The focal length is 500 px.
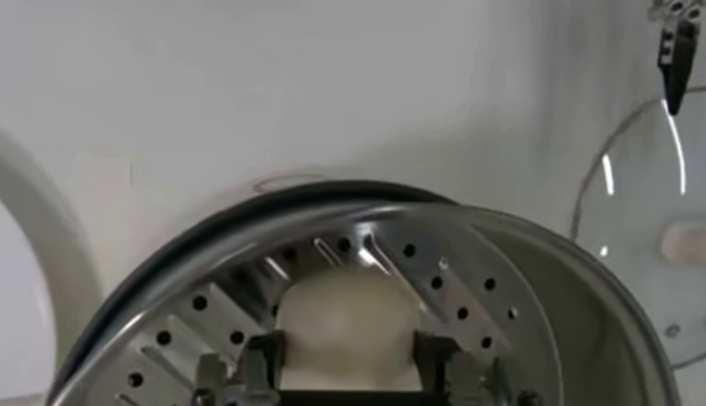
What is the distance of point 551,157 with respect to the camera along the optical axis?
1.541 ft

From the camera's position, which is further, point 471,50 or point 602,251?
point 602,251

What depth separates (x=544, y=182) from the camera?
0.470 m

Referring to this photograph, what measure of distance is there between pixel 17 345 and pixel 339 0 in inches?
13.24

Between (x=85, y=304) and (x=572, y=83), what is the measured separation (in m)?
0.448

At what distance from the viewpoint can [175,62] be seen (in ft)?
1.149

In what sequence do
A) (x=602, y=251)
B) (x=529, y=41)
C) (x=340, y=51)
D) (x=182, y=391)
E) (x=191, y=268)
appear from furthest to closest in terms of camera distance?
(x=602, y=251), (x=529, y=41), (x=340, y=51), (x=182, y=391), (x=191, y=268)

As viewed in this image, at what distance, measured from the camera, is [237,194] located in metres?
0.372

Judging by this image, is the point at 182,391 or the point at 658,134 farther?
the point at 658,134

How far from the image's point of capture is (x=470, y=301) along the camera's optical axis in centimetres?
27.7

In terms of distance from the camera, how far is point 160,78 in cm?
34.7

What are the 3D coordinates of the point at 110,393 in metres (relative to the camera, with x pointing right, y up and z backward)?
(-0.111, -0.087, -0.218)

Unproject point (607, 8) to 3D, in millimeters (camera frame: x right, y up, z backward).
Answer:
(230, 176, -475)

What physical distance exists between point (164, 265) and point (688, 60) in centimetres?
39.5

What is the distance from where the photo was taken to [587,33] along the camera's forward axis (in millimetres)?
470

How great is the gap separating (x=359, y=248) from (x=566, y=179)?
0.303m

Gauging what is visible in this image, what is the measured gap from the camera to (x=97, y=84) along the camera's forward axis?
0.334 meters
